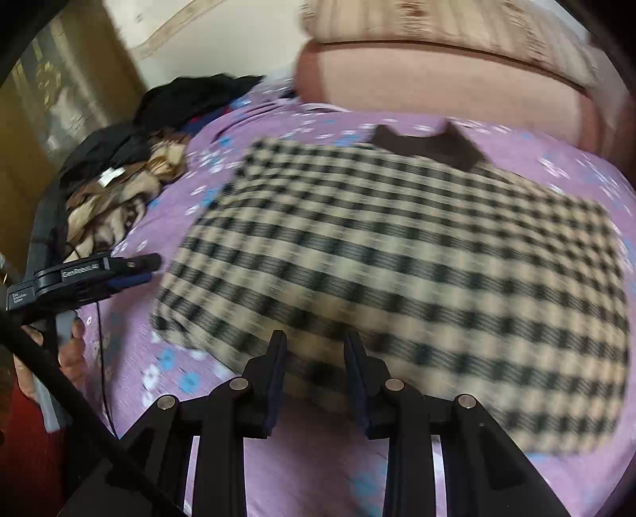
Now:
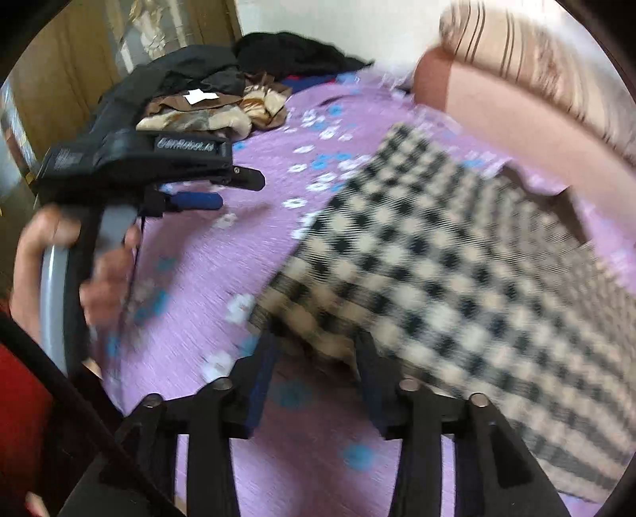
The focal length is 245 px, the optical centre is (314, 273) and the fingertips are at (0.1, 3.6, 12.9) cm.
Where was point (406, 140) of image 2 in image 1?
[261, 151]
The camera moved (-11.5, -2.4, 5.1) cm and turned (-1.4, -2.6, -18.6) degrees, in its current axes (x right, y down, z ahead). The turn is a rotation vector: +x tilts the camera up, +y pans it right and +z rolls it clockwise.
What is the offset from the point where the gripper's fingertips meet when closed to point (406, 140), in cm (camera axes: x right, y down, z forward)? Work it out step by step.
In image 1: (261, 151)
Lens distortion: too large to triangulate
Depth ≈ 25.8 cm
Right of the camera ≈ 11.5 cm
Down from the camera ≈ -16.6 cm
From the fingertips = (right, down, depth) - fingertips = (11.5, -16.6, 25.8) - (0.1, 3.6, 12.9) = (11.4, -20.2, 12.9) cm
If I closed now, would that point be between the fingertips? no
